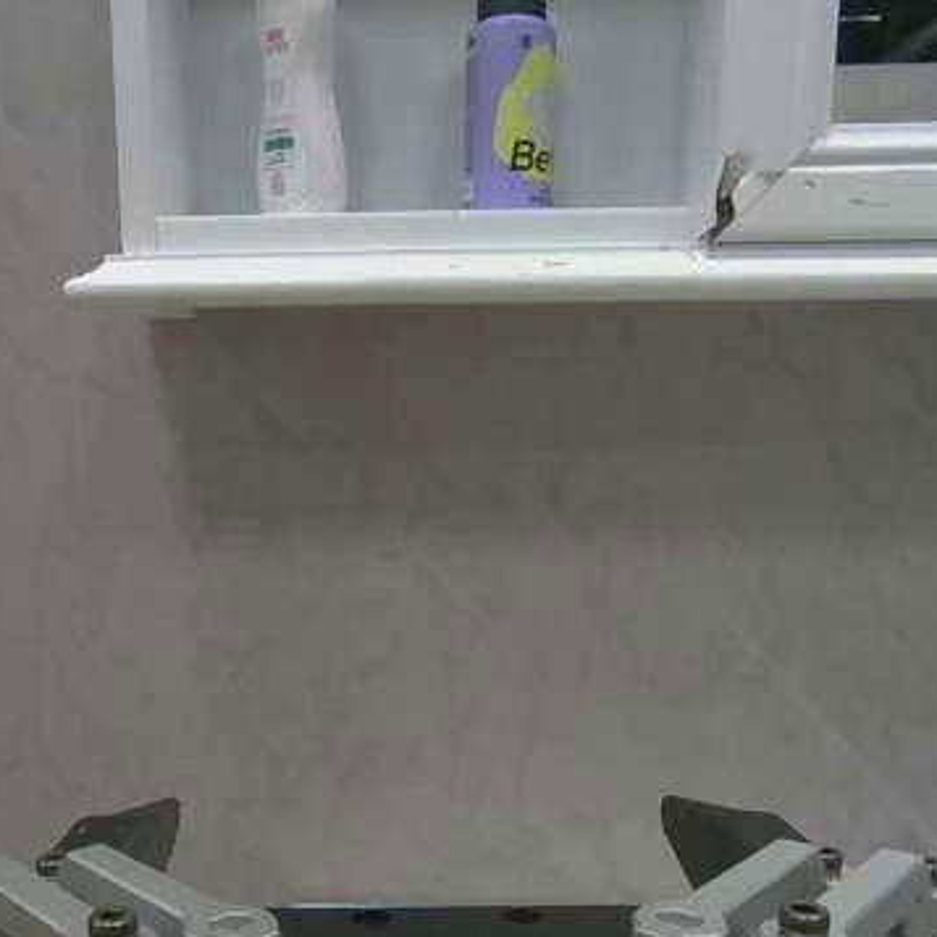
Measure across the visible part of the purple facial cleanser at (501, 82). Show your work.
Real span ~ 4.2 cm
Opposite edges: (467, 82), (554, 83)
Apparent span = sqrt((554 - 467)**2 + (83 - 82)**2) = 87 px
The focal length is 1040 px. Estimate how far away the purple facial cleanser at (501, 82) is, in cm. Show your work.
Depth = focal length * real span / apparent span = 1040 * 4.2 / 87 = 50.2 cm
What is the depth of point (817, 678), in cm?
61.0
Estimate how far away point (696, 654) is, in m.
0.615
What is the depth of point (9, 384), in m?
0.624
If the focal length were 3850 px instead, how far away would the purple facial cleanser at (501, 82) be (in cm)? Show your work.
Depth = focal length * real span / apparent span = 3850 * 4.2 / 87 = 185.9 cm
